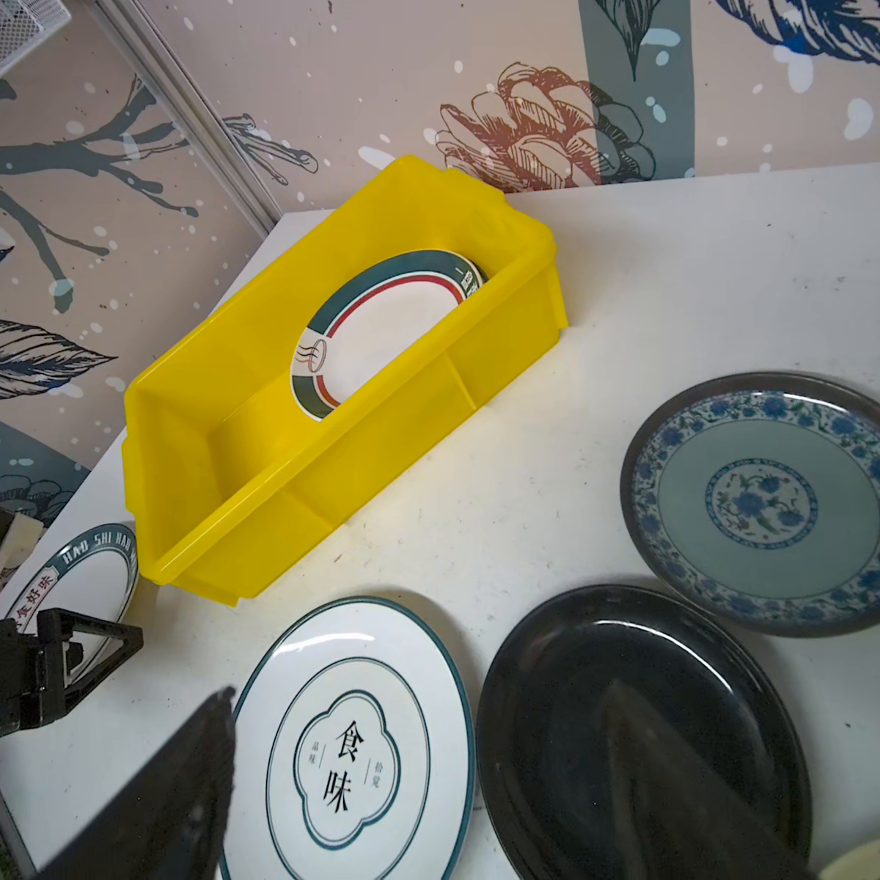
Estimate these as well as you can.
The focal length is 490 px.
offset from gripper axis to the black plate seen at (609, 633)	10.4 centimetres to the right; 13.1 centimetres down.
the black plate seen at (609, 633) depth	27.9 centimetres.
